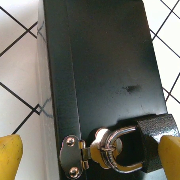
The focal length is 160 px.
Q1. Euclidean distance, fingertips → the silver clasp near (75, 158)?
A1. 1.3 centimetres

